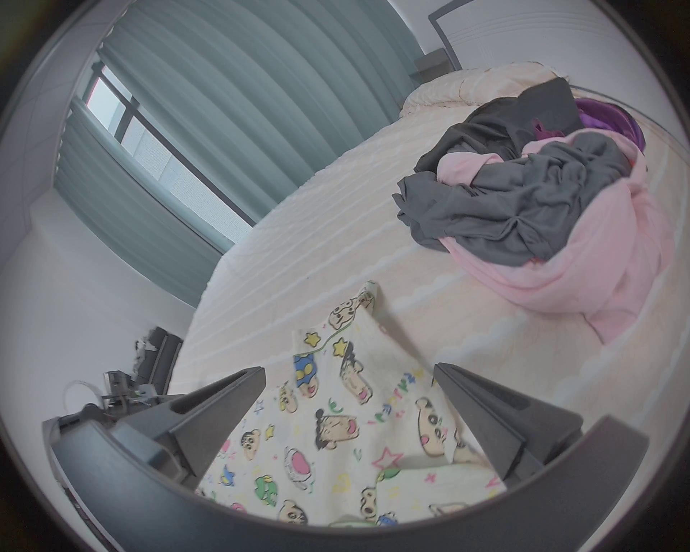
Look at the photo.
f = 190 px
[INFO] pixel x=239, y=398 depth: 6.5 cm
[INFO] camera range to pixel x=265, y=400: 24.6 cm
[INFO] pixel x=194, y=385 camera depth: 42.3 cm
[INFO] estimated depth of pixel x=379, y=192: 40.2 cm
